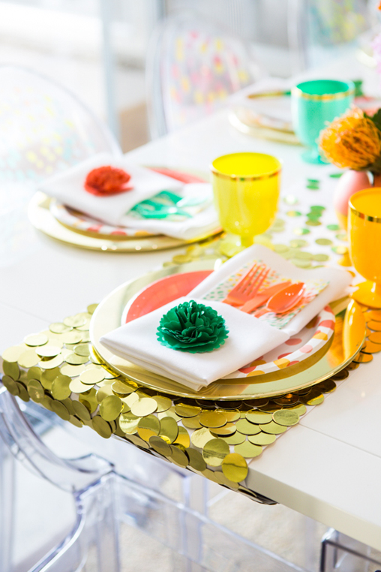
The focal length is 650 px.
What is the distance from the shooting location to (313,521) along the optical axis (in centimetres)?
134

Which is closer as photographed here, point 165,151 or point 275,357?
point 275,357

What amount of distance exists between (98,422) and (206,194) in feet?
1.79

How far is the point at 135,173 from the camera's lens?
1.15m

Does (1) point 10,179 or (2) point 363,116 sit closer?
(2) point 363,116

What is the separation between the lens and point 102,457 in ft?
3.98

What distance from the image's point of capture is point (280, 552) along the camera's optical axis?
1.47m

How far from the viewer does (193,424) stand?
2.12 feet

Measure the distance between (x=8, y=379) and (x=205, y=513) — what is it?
697 millimetres

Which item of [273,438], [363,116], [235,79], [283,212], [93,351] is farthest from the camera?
[235,79]

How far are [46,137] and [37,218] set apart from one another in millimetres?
439

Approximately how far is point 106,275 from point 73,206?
20 cm

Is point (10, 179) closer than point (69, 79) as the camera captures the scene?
Yes

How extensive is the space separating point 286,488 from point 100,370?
0.25m

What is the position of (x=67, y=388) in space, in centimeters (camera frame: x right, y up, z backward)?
(-13, -11, -70)

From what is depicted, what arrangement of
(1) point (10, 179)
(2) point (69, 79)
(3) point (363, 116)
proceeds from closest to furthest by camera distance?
(3) point (363, 116), (1) point (10, 179), (2) point (69, 79)

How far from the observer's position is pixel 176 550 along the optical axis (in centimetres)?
117

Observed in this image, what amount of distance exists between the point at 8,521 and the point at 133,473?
0.80 ft

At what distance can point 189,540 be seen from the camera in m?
1.15

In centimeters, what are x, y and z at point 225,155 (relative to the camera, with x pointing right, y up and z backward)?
(5, 20, -101)

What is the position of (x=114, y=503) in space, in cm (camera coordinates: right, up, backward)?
(-14, -40, -119)

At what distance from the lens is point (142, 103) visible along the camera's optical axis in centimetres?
369

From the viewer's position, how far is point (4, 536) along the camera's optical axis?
3.80 feet
